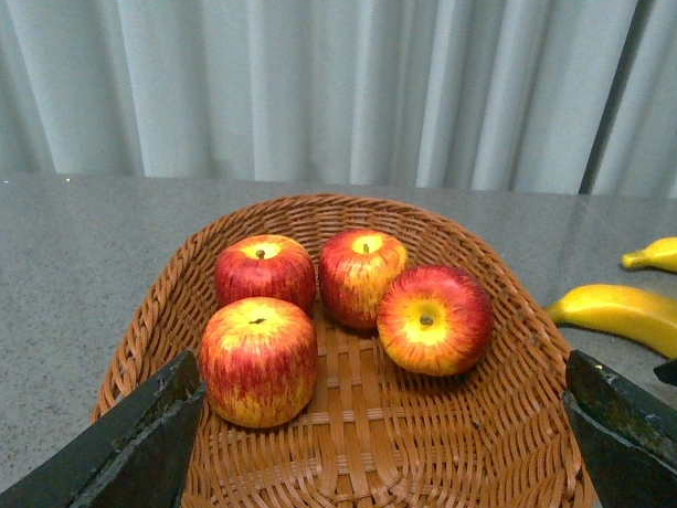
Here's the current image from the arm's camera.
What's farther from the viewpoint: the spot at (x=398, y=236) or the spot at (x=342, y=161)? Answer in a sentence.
Between the spot at (x=398, y=236) and the spot at (x=342, y=161), the object deeper in the scene is the spot at (x=342, y=161).
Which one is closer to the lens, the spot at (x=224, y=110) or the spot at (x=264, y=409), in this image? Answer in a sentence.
The spot at (x=224, y=110) and the spot at (x=264, y=409) differ in depth, and the closer of them is the spot at (x=264, y=409).
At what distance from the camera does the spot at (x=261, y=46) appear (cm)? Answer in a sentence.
The distance from the camera to the spot at (x=261, y=46) is 56.6cm.
